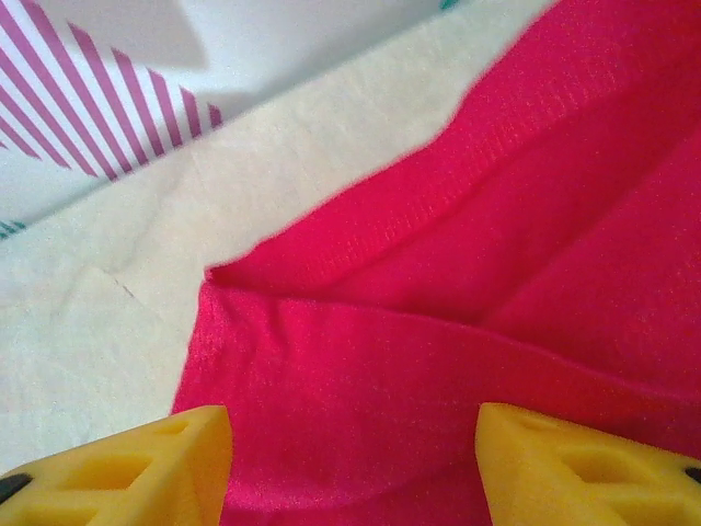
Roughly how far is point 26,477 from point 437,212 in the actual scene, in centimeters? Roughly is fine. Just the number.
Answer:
10
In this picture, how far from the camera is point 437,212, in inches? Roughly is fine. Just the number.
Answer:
4
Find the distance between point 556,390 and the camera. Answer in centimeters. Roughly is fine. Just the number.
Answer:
9
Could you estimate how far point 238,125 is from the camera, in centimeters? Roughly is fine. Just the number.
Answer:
16
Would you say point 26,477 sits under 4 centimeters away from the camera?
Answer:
no
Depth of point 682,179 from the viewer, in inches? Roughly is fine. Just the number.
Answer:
3
